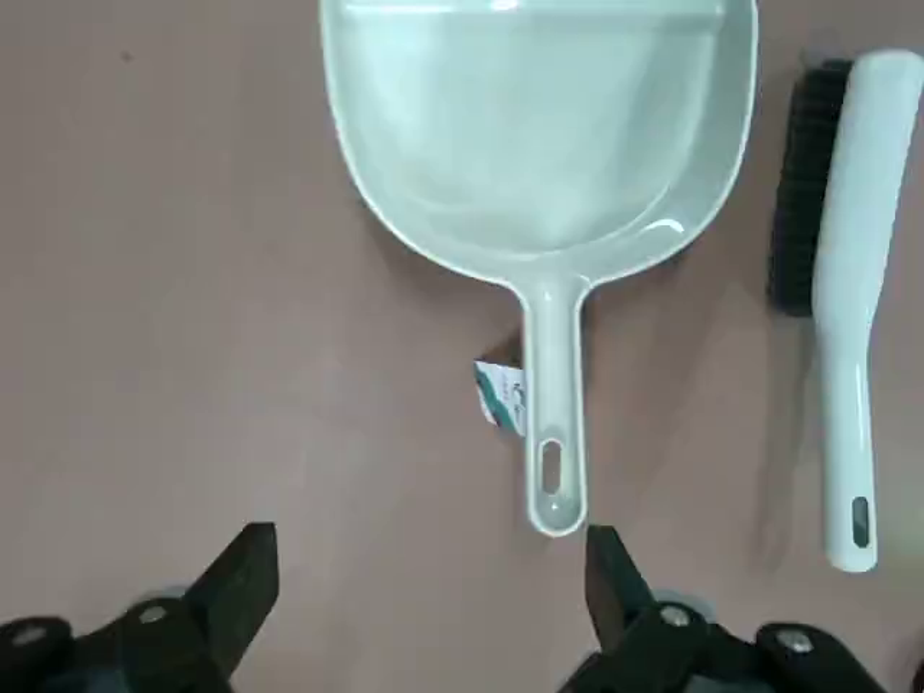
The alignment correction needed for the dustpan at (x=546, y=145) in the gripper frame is 2.1 inches to the right and 6.0 inches up.
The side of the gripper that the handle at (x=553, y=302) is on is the right.
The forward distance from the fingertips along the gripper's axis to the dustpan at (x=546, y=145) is 7.8 inches.
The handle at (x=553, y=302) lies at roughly 11.6 inches from the camera.
